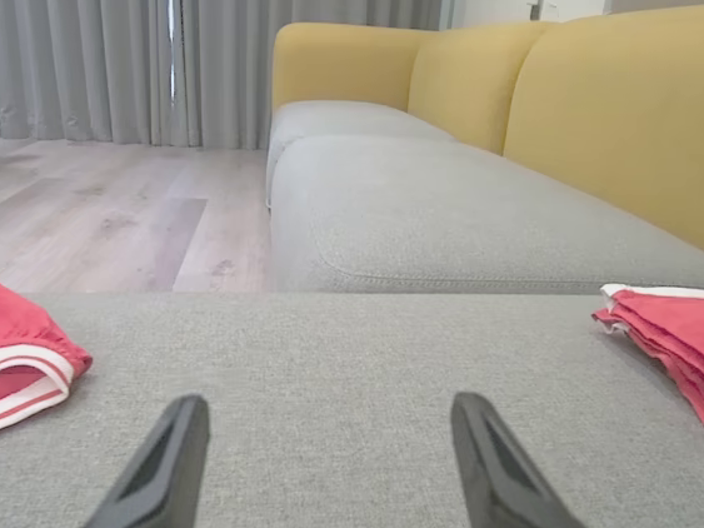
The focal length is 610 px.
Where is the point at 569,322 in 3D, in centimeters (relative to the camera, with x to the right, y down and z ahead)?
(15.7, 4.3, 44.7)

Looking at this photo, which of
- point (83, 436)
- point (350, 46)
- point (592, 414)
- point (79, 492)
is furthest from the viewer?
point (350, 46)

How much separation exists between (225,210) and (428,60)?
103.2cm

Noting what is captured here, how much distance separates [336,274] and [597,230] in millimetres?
373

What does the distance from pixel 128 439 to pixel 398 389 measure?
5.58 inches

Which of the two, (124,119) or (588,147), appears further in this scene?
(124,119)

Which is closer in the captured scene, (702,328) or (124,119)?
(702,328)

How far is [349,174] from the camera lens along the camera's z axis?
3.566ft

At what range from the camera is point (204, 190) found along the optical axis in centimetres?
262.0

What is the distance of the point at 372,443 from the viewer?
0.279 m

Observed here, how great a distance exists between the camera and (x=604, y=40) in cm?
131.4

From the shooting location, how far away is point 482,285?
694 millimetres

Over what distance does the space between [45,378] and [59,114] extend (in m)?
3.760

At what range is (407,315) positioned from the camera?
17.29 inches

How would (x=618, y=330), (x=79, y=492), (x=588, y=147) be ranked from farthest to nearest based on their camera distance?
(x=588, y=147) > (x=618, y=330) > (x=79, y=492)

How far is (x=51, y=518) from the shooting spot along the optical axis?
0.722 ft

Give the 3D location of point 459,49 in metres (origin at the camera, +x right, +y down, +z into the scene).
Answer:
(0.363, -0.718, 2.225)

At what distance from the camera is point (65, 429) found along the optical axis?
0.274 metres

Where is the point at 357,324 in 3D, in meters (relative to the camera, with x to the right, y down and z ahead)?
(0.003, 0.042, 0.417)

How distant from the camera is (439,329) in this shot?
1.359 feet

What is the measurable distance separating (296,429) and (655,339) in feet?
0.716

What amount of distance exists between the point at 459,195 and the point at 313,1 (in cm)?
304.1

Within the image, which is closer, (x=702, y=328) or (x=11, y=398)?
(x=11, y=398)
